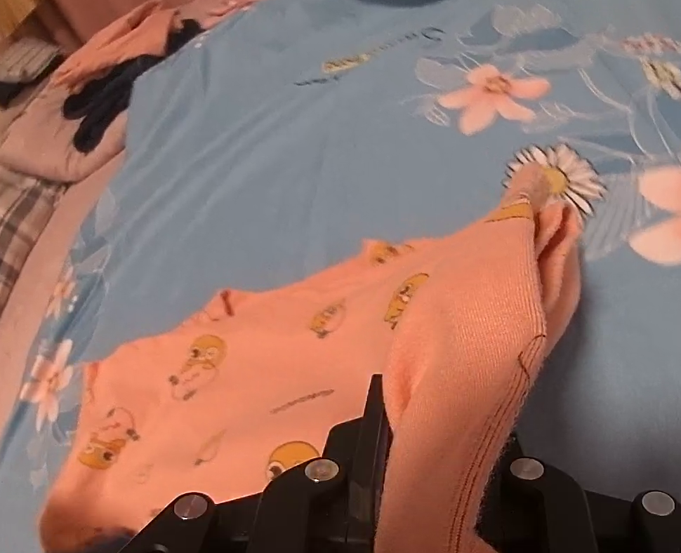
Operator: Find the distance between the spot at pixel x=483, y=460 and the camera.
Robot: I'd estimate 7.0cm.
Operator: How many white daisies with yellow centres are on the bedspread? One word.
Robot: One
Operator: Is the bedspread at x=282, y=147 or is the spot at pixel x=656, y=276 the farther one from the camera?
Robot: The bedspread at x=282, y=147 is further.
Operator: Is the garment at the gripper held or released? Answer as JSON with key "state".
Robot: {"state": "held"}
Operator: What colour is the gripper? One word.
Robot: Black
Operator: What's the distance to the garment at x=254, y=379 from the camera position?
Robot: Roughly 22.6cm.
